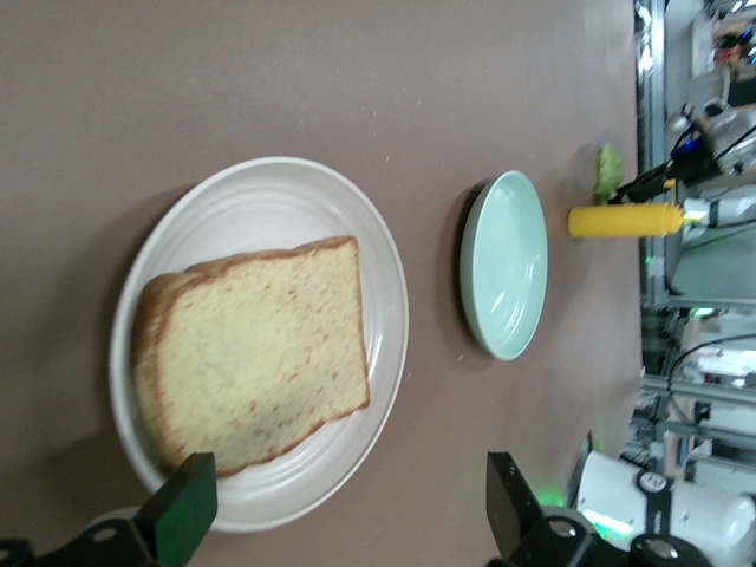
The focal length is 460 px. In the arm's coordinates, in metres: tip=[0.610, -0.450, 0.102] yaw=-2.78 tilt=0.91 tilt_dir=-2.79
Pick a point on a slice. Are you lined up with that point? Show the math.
Slice: pixel (248, 353)
Where the gripper would land if lowered vertically: (213, 410)
Offset right in the image ~ 0.022 m
Offset up in the image ~ 0.024 m
Image right, in the arm's axes = (cos(yaw), sin(yaw)) = (cos(-2.78), sin(-2.78)) = (-0.935, -0.354)
Image up, in the arm's axes = (-sin(yaw), cos(yaw)) = (0.354, -0.935)
Move = offset right * image right + offset up * image up = 0.022 * (-0.935, -0.354) + 0.024 * (0.354, -0.935) = (-0.012, -0.030) m
Target = tip + move = (0.610, -0.450) + (-0.012, -0.030) = (0.598, -0.480) m
Distance to move = sqrt((-0.012)**2 + (-0.030)**2) = 0.032 m
Lined up (within 0.02 m)? 0.032 >= 0.02, so no
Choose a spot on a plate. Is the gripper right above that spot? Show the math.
Plate: pixel (504, 251)
Where the gripper would land if lowered vertically: (213, 410)
Offset right in the image ~ 0.372 m
Offset up in the image ~ 0.068 m
Image right, in the arm's axes = (cos(yaw), sin(yaw)) = (cos(-2.78), sin(-2.78)) = (-0.935, -0.354)
Image up, in the arm's axes = (-sin(yaw), cos(yaw)) = (0.354, -0.935)
Move = offset right * image right + offset up * image up = 0.372 * (-0.935, -0.354) + 0.068 * (0.354, -0.935) = (-0.324, -0.195) m
Target = tip + move = (0.610, -0.450) + (-0.324, -0.195) = (0.286, -0.645) m
Distance to move = sqrt((-0.324)**2 + (-0.195)**2) = 0.378 m
Lined up (within 0.02 m)? 0.378 >= 0.02, so no
